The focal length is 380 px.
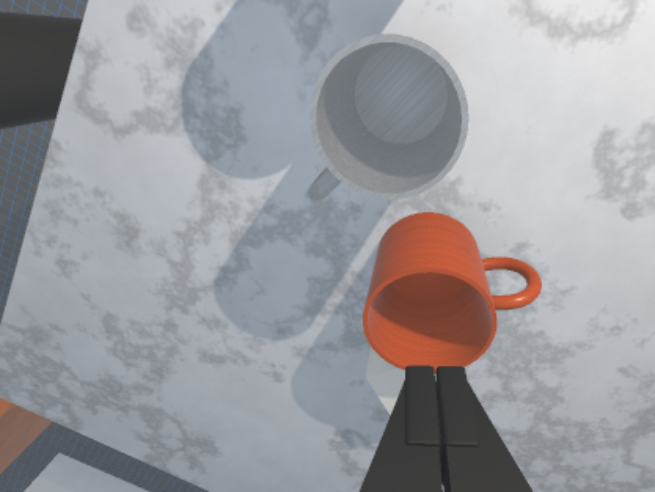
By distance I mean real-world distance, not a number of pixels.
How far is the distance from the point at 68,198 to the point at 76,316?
13.5 centimetres

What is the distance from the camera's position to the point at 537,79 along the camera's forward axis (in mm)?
233

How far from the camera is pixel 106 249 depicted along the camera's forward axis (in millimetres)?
385

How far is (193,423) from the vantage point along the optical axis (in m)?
0.48

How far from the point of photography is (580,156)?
247mm

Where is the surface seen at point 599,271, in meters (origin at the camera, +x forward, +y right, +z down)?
(0.282, 0.228, 0.021)

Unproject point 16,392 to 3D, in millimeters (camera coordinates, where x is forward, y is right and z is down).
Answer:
(519, -353, 171)

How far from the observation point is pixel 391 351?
0.877 ft

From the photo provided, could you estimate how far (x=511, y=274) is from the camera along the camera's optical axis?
30.2cm

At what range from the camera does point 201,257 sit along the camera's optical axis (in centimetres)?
36.6

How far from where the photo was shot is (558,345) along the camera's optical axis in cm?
32.3

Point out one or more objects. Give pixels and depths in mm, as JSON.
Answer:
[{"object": "mug", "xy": [387, 118], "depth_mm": 266}]

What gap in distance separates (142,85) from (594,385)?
471 millimetres
